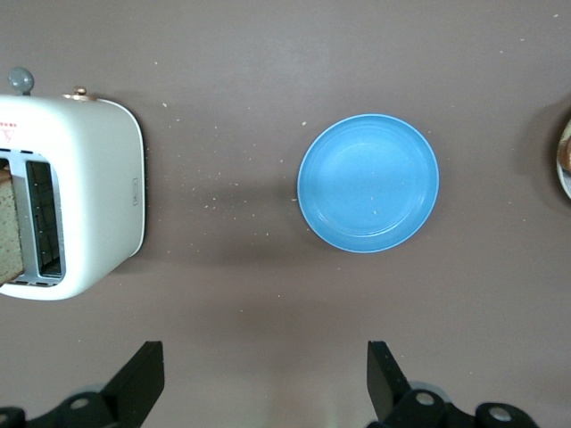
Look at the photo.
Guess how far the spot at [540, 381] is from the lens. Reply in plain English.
The depth at the spot at [540, 381] is 604 mm.
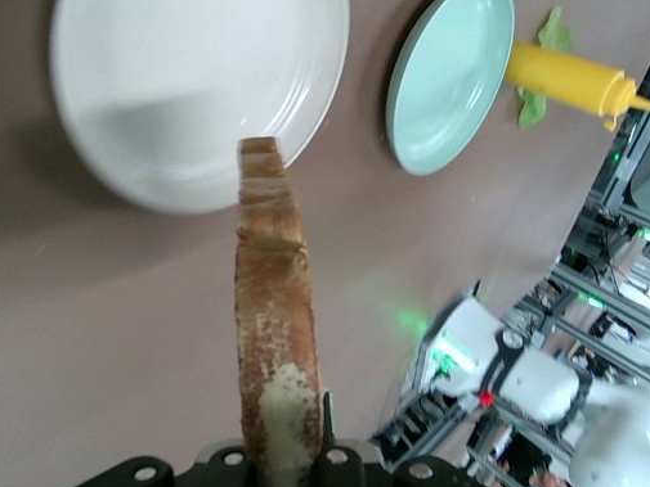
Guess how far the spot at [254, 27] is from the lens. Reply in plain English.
The depth at the spot at [254, 27] is 319 mm.
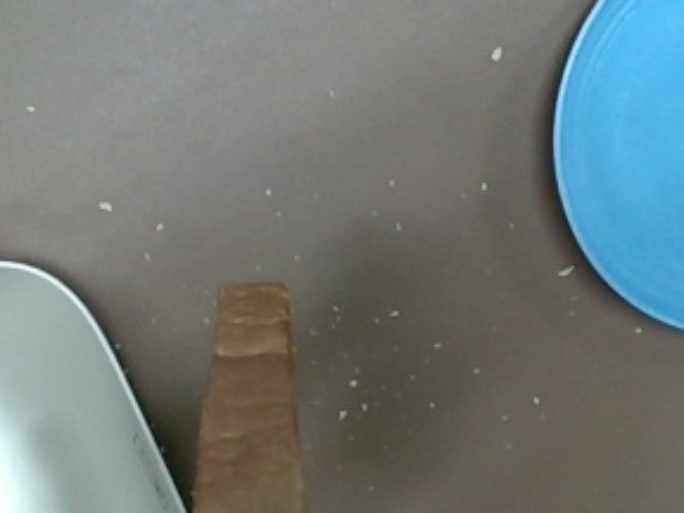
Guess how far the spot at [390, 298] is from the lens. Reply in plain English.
The depth at the spot at [390, 298] is 458 mm.
